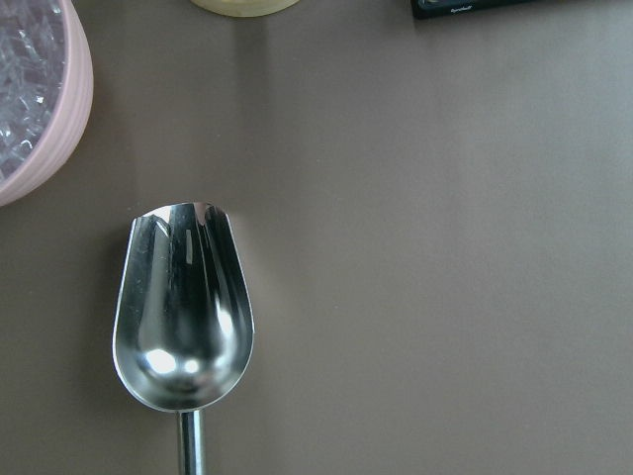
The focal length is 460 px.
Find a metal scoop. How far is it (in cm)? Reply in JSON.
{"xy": [183, 324], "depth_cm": 32.7}
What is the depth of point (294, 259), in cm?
35.3
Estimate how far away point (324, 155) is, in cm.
35.4
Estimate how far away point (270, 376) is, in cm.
35.2
